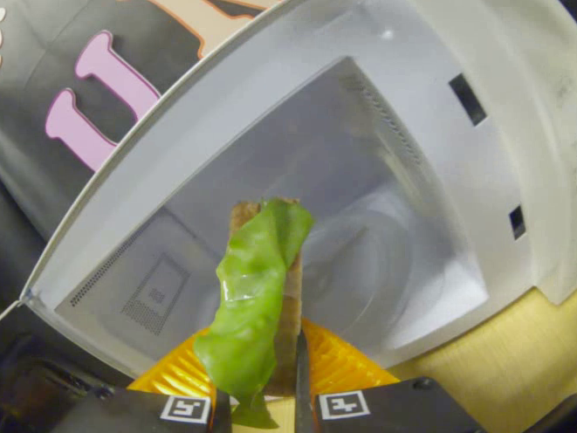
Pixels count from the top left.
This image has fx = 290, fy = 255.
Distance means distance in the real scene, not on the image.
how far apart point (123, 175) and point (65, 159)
About 532 mm.
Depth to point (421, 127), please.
About 102 mm.
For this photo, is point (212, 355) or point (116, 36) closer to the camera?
Point (212, 355).
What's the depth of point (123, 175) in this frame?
About 104 mm.
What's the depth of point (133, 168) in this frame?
About 103 mm.
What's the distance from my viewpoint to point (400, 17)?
About 75 mm.
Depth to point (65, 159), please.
About 441 mm.
